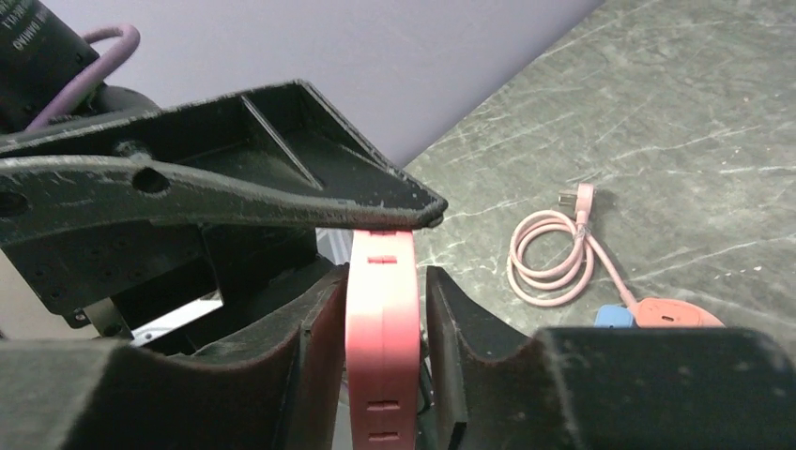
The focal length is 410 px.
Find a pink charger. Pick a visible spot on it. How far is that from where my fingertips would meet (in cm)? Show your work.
Where the fingertips would meet: at (389, 274), depth ~ 14.9 cm
Pink charger: at (382, 304), depth ~ 9.7 cm
Forward = object depth - fingertip depth = 9.7 - 14.9 = -5.2 cm
Right of the fingertips ~ 0.0 cm
Down from the fingertips ~ 0.1 cm
Straight-line distance = sqrt(forward**2 + right**2 + down**2) = sqrt((-5.2)**2 + 0.0**2 + 0.1**2) = 5.2 cm
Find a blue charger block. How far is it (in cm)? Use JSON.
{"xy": [612, 311], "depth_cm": 33.8}
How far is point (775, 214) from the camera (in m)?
0.36
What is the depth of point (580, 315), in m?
0.42
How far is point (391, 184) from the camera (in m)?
0.12
